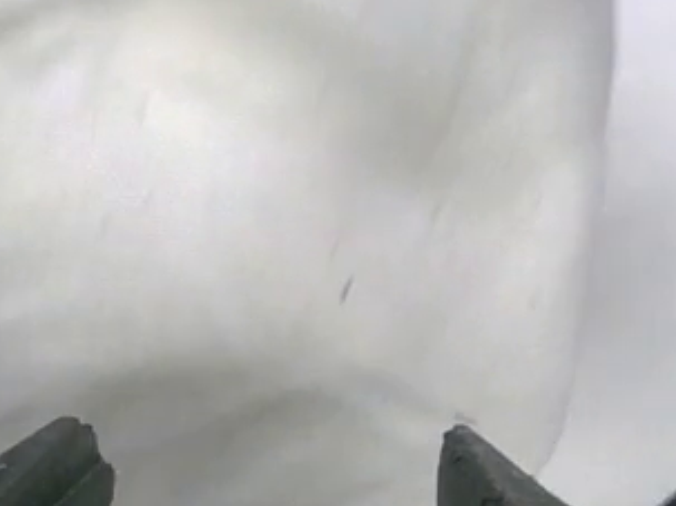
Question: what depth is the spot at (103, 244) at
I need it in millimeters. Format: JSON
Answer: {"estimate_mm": 171}

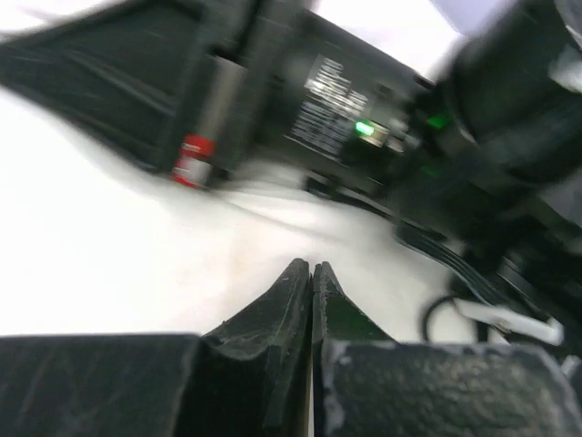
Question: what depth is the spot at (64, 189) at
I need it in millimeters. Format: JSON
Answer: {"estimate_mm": 155}

